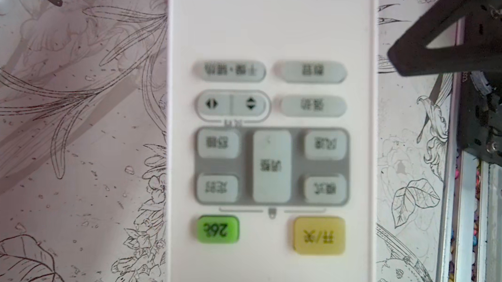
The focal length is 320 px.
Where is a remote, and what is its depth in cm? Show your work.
Location: (272, 18)
Edges: (165, 189), (375, 191)
Size in pixels = √((375 − 165)² + (191 − 189)²) = 210 px
Real size ≈ 5.4 cm
Distance from the camera = focal length × real size / size in pixels = 320 × 5.4 / 210 = 8.2 cm
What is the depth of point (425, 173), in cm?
32.4
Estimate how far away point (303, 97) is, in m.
0.080
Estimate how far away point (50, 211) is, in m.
0.204
